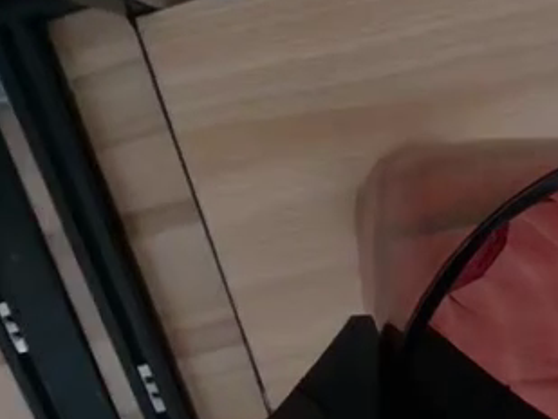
Estimate the distance between the camera and the spot at (342, 150). In cm, please. Number only.
Answer: 24.1
Report the point-to-point distance between the spot at (333, 37) and the spot at (93, 181). In cm, please. Number only.
Answer: 13.5
Assess if the spot at (333, 37) is at a larger distance from the camera than the spot at (528, 385).
Answer: yes
What distance separates the spot at (98, 255) from the camera? In cm, please. Number only.
Answer: 29.7
Along the viewing direction, how far away is the spot at (93, 181)? In cm, please. Number only.
Answer: 29.0
how much behind the spot at (367, 324) is the spot at (336, 246)
In cm, please. Number only.
Answer: 15.2
